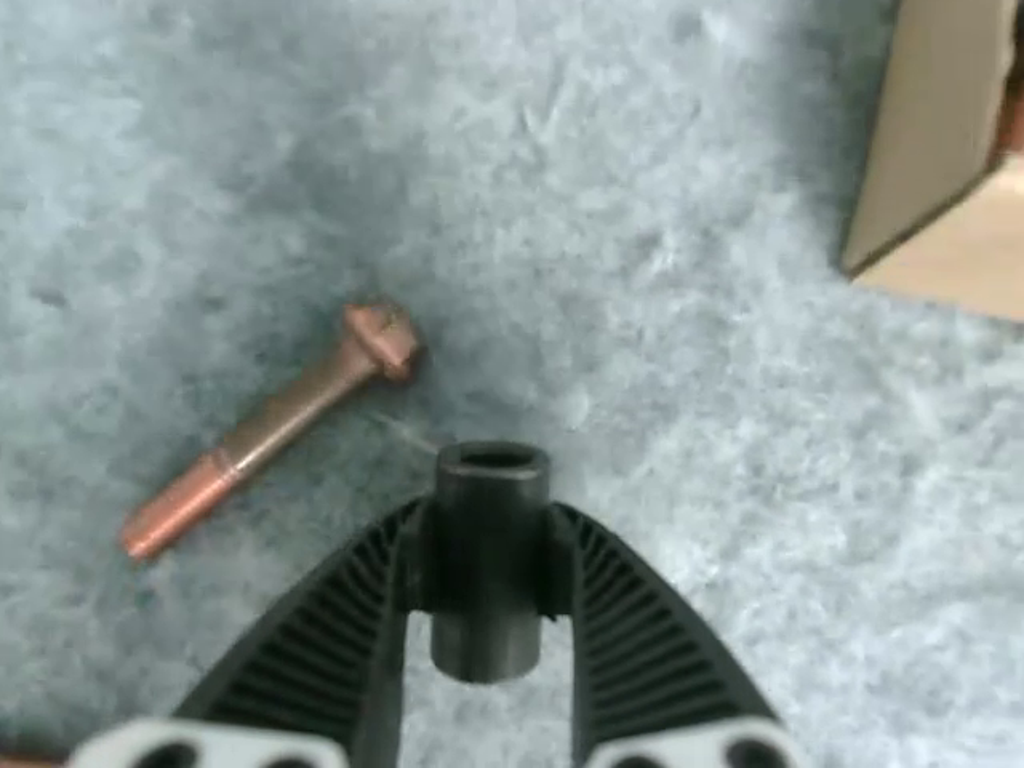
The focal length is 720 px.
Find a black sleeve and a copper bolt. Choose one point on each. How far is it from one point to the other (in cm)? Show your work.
Black sleeve: at (490, 480), depth ≈ 11.3 cm
Copper bolt: at (272, 432), depth ≈ 15.0 cm
Difference in the image plane ≈ 4.7 cm
Depth difference = 15.0 − 11.3 = 3.7 cm
Total distance = √(difference in the image plane² + depth difference²) = √(4.7² + 3.7²) = 6.0 cm
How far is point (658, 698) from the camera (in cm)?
8.3
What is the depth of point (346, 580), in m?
0.101
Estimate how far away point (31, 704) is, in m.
0.151
